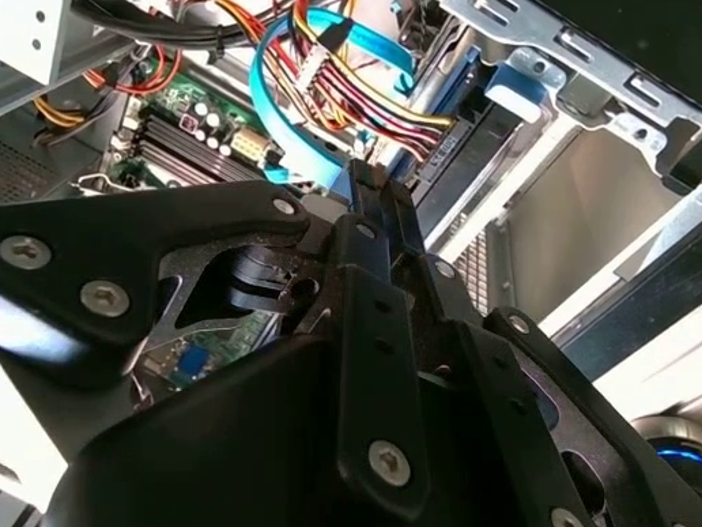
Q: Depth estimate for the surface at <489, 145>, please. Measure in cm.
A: 17 centimeters
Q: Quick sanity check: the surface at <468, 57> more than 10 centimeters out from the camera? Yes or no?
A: Yes
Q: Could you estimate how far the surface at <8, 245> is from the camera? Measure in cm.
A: 7 centimeters
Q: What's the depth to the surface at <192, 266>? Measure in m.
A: 0.10 meters
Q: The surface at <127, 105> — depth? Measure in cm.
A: 34 centimeters
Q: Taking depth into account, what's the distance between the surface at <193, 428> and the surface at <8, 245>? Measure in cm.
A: 4 centimeters
